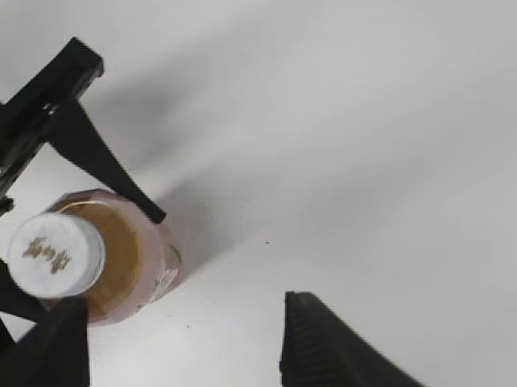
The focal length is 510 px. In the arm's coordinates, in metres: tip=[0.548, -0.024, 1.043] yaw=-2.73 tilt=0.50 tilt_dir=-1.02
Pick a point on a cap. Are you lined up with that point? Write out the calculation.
Cap: at (55, 255)
Where the gripper would land: (206, 283)
Gap right in the image: about -0.048 m
Gap up in the image: about 0.020 m
Image right, in the arm's axes = (cos(yaw), sin(yaw)) = (cos(-2.73), sin(-2.73)) = (-0.916, -0.400)
Image up, in the arm's axes = (-sin(yaw), cos(yaw)) = (0.400, -0.916)
Move = gap right * image right + gap up * image up = -0.048 * (-0.916, -0.400) + 0.020 * (0.400, -0.916) = (0.052, 0.001) m
Target = tip + move = (0.548, -0.024) + (0.052, 0.001) = (0.600, -0.023) m
Distance to move = sqrt(0.052^2 + 0.001^2) = 0.052 m
Lined up (within 0.02 m)? 0.052 >= 0.02, so no
